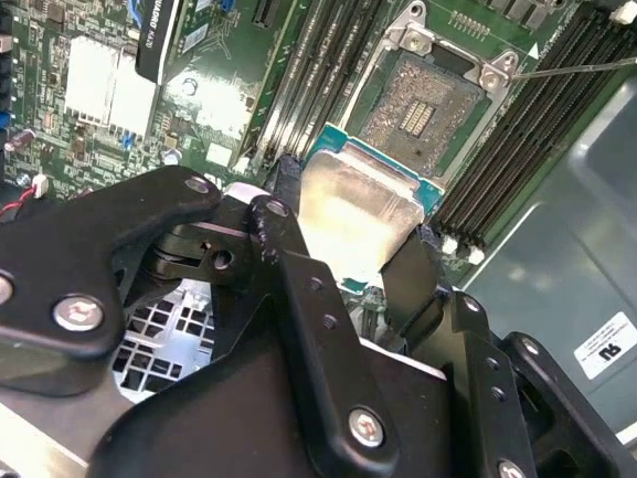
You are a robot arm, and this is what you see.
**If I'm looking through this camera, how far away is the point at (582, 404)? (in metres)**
0.098 metres.

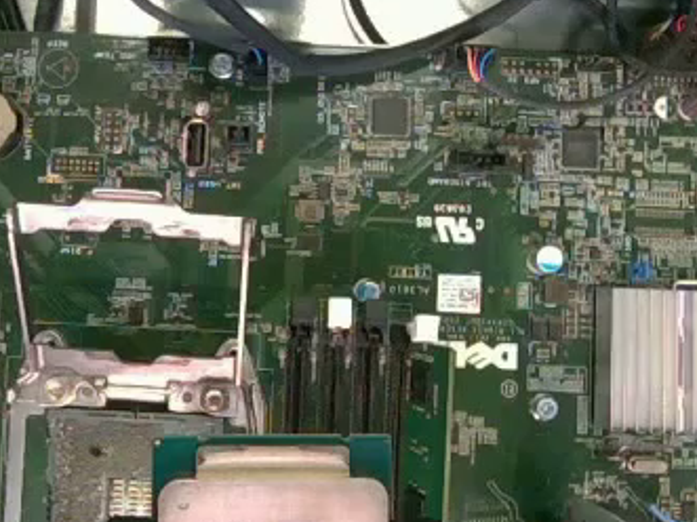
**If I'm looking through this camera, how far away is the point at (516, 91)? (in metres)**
0.263 metres.

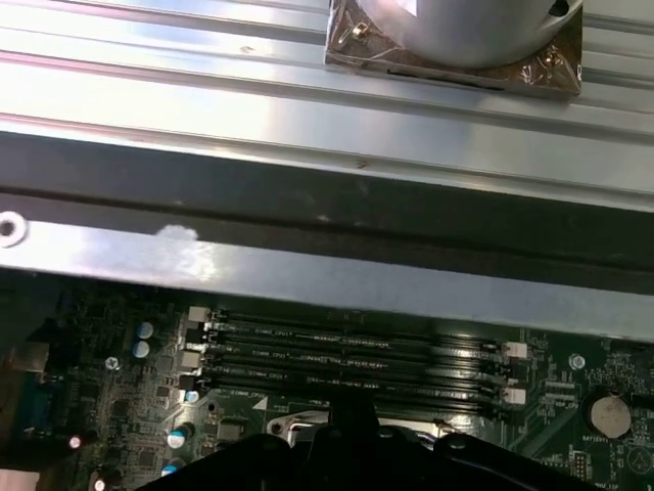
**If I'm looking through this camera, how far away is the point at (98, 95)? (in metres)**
0.243 metres.

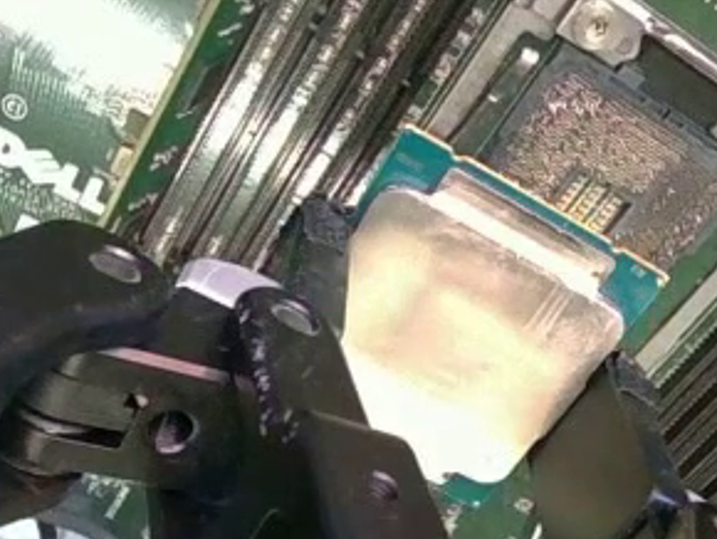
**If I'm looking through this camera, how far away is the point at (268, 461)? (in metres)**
0.092 metres.

